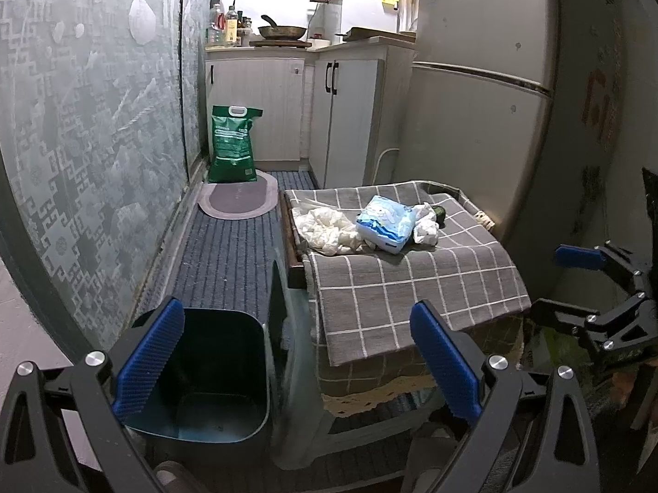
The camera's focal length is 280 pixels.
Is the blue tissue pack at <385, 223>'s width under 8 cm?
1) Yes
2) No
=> 1
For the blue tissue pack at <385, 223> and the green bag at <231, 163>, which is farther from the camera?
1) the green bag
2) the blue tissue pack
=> 1
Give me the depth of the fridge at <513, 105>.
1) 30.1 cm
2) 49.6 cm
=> 1
